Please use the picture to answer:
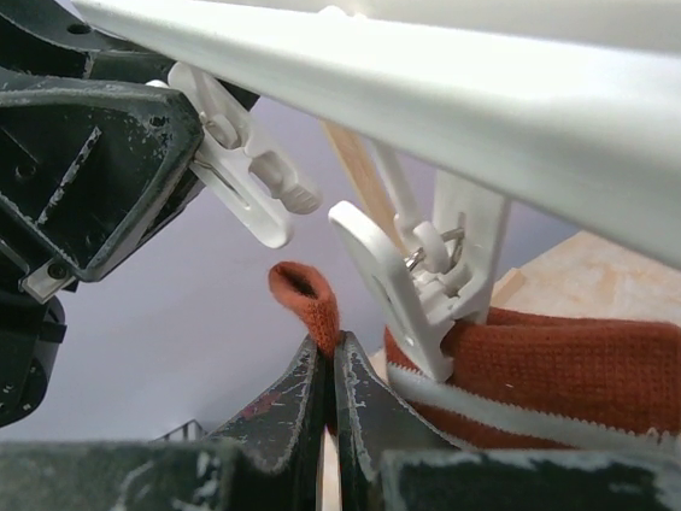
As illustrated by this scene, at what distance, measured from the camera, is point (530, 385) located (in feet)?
0.417

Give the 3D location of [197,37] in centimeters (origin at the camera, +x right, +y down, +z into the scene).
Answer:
(-3.1, -4.7, 11.4)

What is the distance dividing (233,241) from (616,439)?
0.542m

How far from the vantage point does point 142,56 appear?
0.496ft

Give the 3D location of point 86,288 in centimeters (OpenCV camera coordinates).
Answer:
(-29.2, 3.8, 60.0)

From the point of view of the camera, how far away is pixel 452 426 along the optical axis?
14.1 centimetres

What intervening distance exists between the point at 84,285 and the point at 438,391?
560mm

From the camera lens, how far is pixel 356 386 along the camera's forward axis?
10.1cm

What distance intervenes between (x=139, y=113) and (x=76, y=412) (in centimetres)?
65.9

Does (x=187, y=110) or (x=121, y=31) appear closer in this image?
(x=187, y=110)

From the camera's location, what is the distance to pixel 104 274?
17.5 centimetres

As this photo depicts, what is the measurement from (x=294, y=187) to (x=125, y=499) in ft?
0.388

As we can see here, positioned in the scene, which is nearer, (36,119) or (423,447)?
(423,447)

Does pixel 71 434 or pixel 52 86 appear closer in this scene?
pixel 52 86

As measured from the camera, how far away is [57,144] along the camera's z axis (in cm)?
15.6

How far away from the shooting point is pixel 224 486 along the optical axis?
33mm

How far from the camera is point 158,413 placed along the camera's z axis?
2.318 ft
